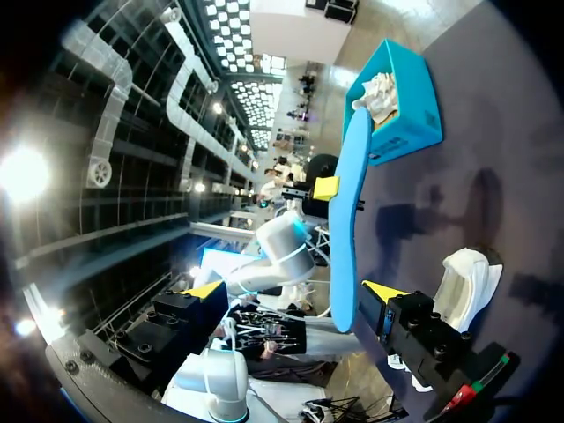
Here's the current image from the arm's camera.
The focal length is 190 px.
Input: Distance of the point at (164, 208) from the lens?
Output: 5.030 m or so.
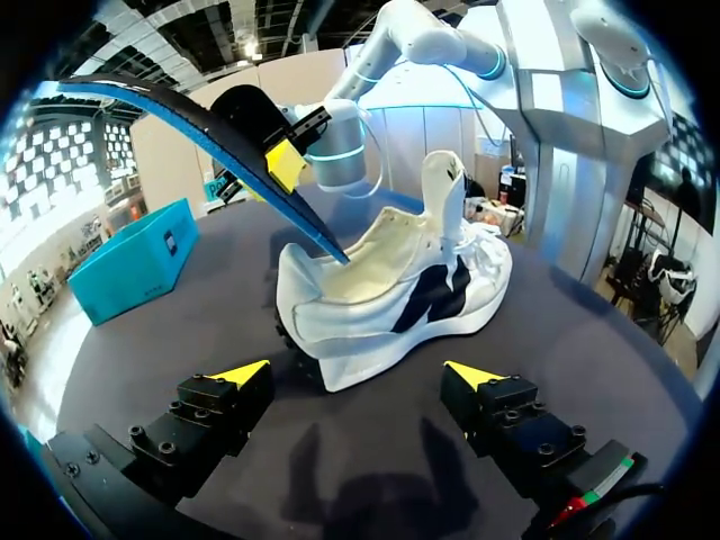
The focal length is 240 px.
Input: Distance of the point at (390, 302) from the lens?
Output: 0.173 m or so.
